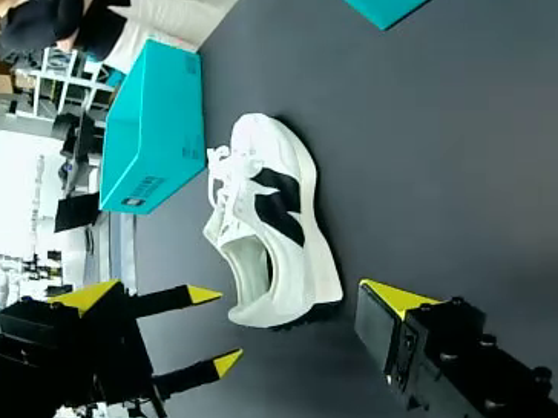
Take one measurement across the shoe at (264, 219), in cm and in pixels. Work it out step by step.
Physical span ≈ 13.2 cm
Edges: (204, 233), (313, 209)
Span in pixels = √((313 - 204)² + (233 - 209)²) = 112 px
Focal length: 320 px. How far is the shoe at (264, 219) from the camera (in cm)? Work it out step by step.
Distance from the camera = focal length × physical span / span in pixels = 320 × 13.2 / 112 = 37.7 cm
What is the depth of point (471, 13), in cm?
23.6
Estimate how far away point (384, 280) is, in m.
0.292
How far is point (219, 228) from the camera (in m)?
0.367
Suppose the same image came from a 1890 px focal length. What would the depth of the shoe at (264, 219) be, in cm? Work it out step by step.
Distance from the camera = focal length × physical span / span in pixels = 1890 × 13.2 / 112 = 222.8 cm
